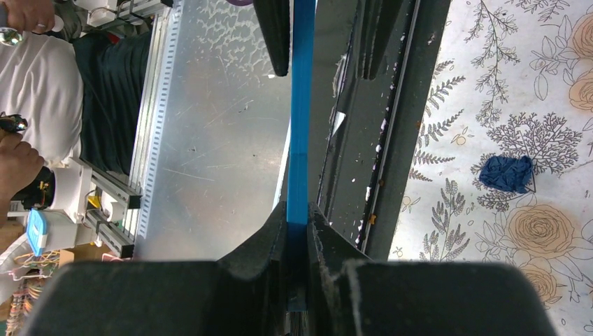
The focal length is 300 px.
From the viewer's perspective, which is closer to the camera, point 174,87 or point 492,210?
point 492,210

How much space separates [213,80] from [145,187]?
0.292m

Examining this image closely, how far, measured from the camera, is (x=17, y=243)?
7.970ft

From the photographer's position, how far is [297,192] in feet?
0.386

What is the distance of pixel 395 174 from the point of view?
0.306m

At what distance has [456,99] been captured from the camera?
271 mm

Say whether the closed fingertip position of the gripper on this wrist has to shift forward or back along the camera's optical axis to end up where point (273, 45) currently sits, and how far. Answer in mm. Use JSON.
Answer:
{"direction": "back", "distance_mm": 42}

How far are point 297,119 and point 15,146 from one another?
74.5 cm

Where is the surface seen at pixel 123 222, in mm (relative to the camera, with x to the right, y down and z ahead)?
(-410, 120, 700)

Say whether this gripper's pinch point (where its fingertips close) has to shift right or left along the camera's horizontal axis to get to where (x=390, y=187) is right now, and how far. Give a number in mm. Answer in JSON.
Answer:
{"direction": "right", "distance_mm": 94}

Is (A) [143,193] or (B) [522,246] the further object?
(A) [143,193]

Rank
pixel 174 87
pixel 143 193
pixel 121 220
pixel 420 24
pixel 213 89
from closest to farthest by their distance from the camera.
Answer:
pixel 420 24
pixel 213 89
pixel 174 87
pixel 143 193
pixel 121 220

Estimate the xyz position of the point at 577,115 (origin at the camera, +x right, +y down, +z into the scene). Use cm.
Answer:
(20.4, -4.1, 21.9)

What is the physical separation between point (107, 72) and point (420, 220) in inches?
36.65

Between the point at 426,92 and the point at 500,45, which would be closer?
the point at 500,45

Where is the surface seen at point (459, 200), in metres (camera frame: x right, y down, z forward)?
(0.141, 0.026, 0.265)

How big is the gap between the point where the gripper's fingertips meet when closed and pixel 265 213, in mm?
268

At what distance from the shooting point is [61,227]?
1.890 meters

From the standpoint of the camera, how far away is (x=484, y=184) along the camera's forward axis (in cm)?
24.4

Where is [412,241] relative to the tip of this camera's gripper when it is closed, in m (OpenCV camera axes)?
(0.109, 0.049, 0.140)

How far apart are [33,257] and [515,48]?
322.8 centimetres

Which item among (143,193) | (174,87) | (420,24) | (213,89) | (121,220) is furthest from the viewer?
(121,220)

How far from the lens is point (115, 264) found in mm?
35

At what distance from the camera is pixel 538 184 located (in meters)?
0.231

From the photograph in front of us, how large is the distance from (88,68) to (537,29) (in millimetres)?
1027

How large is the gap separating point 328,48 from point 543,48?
0.678 ft

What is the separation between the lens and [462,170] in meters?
0.265
